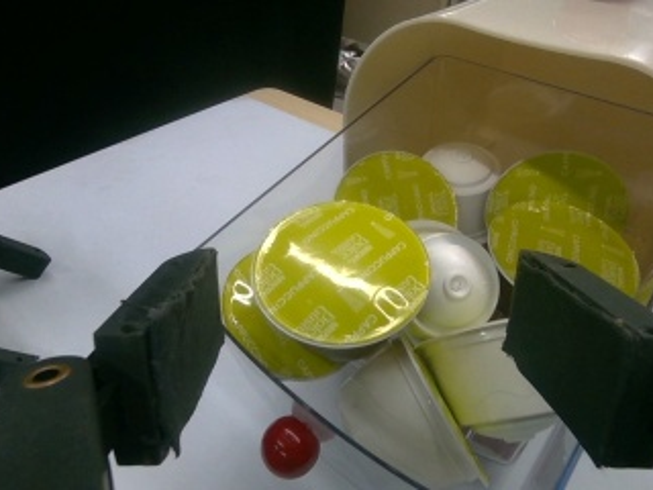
### Does the camera see the spot at pixel (288, 125) from a shorter distance than the foremost foil-lidded capsule at (341, 274)?
No.

### What is the depth value of the spot at pixel (586, 403)?
Around 7.3 centimetres.

### Which of the small red knob at (288, 448) or the spot at pixel (186, 243) is the shorter distance from the camera?
The small red knob at (288, 448).

### Quick one: the spot at pixel (39, 145) or the spot at pixel (558, 356), which is farther out from the camera?
The spot at pixel (39, 145).

### What is the true 3D distance from the foremost foil-lidded capsule at (341, 274) to the spot at pixel (39, 145)?
Around 98.6 centimetres.

### What's the camera depth reading for the spot at pixel (139, 321)?
Around 6.8 centimetres.

### The spot at pixel (484, 321) is how far from the camera?
Around 14.4 centimetres.

